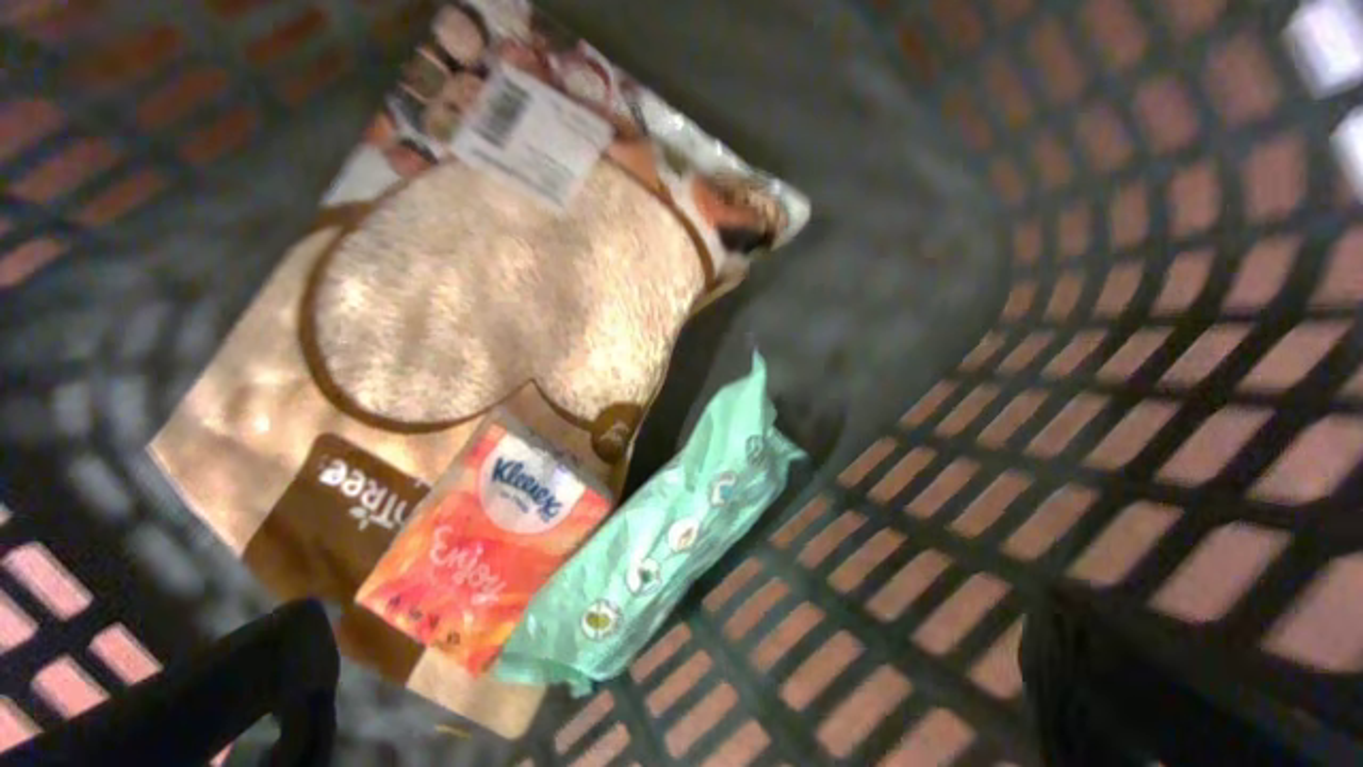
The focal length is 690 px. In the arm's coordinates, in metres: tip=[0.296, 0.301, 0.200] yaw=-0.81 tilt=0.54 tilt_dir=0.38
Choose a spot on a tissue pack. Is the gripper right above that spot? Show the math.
Tissue pack: pixel (480, 542)
Going straight down, the gripper lands at: (591, 503)
Offset right in the image ≈ -0.034 m
Offset up in the image ≈ -0.012 m
Image right, in the arm's axes = (cos(yaw), sin(yaw)) = (cos(-0.81), sin(-0.81)) = (0.689, -0.724)
Image up, in the arm's axes = (-sin(yaw), cos(yaw)) = (0.724, 0.689)
Move = offset right × image right + offset up × image up = -0.034 × (0.689, -0.724) + (-0.012) × (0.724, 0.689) = (-0.032, 0.016) m
Target = tip + move = (0.296, 0.301) + (-0.032, 0.016) = (0.264, 0.317) m
Distance to move = √((-0.032)² + 0.016²) = 0.036 m
Lined up (within 0.02 m)? 0.036 ≥ 0.02, so no
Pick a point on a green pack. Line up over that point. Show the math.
Green pack: pixel (671, 535)
Going straight down, the gripper lands at: (591, 503)
Offset right in the image ≈ 0.026 m
Offset up in the image ≈ -0.010 m
Image right, in the arm's axes = (cos(yaw), sin(yaw)) = (cos(-0.81), sin(-0.81)) = (0.689, -0.724)
Image up, in the arm's axes = (-sin(yaw), cos(yaw)) = (0.724, 0.689)
Move = offset right × image right + offset up × image up = 0.026 × (0.689, -0.724) + (-0.010) × (0.724, 0.689) = (0.011, -0.026) m
Target = tip + move = (0.296, 0.301) + (0.011, -0.026) = (0.307, 0.275) m
Distance to move = √(0.011² + (-0.026)²) = 0.028 m
Lined up before moving (within 0.02 m)? 0.028 ≥ 0.02, so no
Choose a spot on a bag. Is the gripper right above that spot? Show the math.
Bag: pixel (493, 320)
Going straight down, the gripper lands at: (591, 503)
Offset right in the image ≈ -0.033 m
Offset up in the image ≈ 0.062 m
Image right, in the arm's axes = (cos(yaw), sin(yaw)) = (cos(-0.81), sin(-0.81)) = (0.689, -0.724)
Image up, in the arm's axes = (-sin(yaw), cos(yaw)) = (0.724, 0.689)
Move = offset right × image right + offset up × image up = -0.033 × (0.689, -0.724) + 0.062 × (0.724, 0.689) = (0.022, 0.067) m
Target = tip + move = (0.296, 0.301) + (0.022, 0.067) = (0.318, 0.368) m
Distance to move = √(0.022² + 0.067²) = 0.071 m
Lined up (within 0.02 m)? 0.071 ≥ 0.02, so no
